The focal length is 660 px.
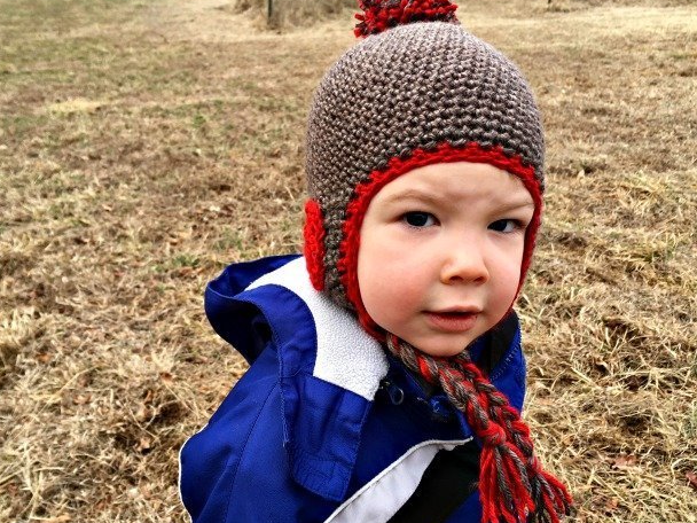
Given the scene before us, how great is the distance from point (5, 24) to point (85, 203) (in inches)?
305

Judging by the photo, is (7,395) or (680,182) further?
(680,182)

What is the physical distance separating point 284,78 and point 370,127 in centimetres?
625

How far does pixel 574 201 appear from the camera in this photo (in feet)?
12.6

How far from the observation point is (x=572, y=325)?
2.72 metres

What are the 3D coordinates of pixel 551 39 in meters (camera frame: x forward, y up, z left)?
(9.16, 3.05, -2.79)

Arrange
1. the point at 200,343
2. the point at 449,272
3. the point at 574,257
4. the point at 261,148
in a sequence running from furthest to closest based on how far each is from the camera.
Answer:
1. the point at 261,148
2. the point at 574,257
3. the point at 200,343
4. the point at 449,272

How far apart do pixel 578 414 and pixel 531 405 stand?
0.52 ft

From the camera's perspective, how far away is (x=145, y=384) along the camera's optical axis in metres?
2.40

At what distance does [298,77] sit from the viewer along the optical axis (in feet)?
23.1

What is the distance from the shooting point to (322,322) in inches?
42.7

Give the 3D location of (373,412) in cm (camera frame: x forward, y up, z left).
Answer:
(110, -25, -4)

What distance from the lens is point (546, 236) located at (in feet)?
11.2

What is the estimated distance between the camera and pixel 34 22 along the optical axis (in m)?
10.2

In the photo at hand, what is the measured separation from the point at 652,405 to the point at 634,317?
0.51 meters

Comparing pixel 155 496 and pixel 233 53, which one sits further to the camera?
pixel 233 53

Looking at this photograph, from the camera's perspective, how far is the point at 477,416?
106 cm

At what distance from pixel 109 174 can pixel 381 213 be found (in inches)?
140

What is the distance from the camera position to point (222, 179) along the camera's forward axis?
4.14 m

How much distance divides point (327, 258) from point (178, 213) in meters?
2.75

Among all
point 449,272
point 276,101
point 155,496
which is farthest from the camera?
point 276,101

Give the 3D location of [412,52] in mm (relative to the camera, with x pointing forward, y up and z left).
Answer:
(1036, 326, -99)

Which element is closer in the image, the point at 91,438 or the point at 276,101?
the point at 91,438
